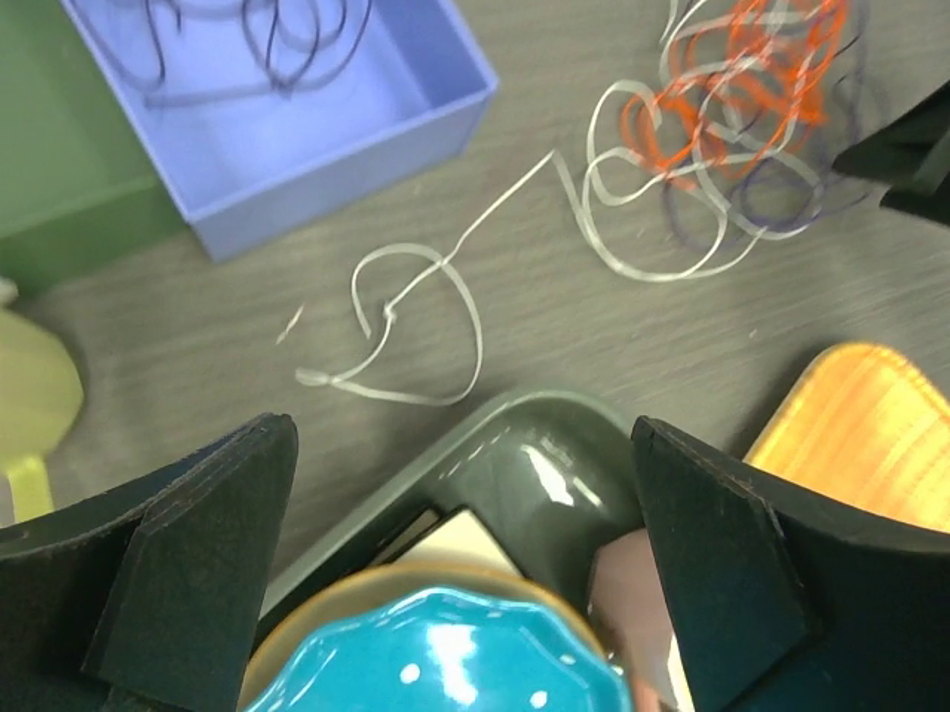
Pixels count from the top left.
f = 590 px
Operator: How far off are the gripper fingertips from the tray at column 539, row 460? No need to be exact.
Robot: around 21 cm
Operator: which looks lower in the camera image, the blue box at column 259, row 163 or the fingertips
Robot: the fingertips
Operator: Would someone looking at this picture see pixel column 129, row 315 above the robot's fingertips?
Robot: yes
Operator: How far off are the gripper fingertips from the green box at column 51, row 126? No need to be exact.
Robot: around 31 cm
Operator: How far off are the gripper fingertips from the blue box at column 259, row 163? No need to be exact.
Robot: around 26 cm
